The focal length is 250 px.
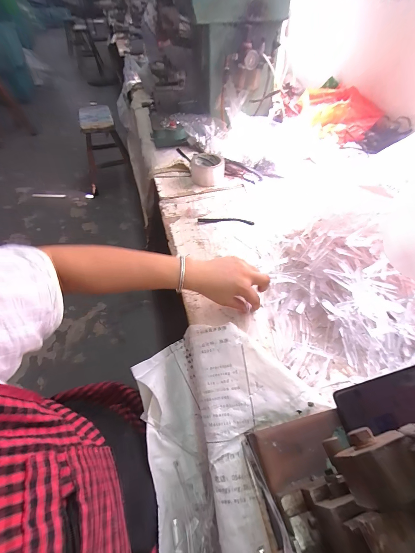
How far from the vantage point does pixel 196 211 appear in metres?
0.696

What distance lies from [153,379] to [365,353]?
1.224ft

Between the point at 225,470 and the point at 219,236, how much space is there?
47.3 centimetres

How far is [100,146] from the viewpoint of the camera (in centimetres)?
245.1

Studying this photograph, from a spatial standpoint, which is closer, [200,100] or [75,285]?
[75,285]

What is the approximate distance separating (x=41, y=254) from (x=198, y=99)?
3.732ft

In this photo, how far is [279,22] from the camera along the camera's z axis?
2.185ft

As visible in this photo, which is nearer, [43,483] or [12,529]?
[12,529]

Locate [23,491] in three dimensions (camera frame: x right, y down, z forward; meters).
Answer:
(-0.135, 0.158, 0.181)

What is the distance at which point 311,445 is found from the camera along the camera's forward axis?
31.6 centimetres

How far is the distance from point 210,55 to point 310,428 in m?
1.085

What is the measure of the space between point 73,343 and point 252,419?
1.381 metres

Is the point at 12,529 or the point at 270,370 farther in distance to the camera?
the point at 270,370

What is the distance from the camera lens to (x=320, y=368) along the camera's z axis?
16.16 inches

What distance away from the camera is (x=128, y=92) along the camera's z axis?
1488mm

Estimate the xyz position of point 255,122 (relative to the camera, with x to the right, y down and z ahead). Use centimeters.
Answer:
(16.7, -54.0, 86.0)

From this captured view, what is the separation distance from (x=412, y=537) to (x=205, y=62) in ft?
3.876

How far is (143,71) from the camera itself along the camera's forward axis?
57.35 inches

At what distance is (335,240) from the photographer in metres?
0.471

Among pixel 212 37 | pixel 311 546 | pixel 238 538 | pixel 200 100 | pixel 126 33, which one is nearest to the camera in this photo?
pixel 311 546

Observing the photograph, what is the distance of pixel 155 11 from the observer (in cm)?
79.1

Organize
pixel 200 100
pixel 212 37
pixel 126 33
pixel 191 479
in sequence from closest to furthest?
pixel 191 479 < pixel 212 37 < pixel 200 100 < pixel 126 33

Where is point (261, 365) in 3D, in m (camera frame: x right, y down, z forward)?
(0.086, 0.141, 0.389)
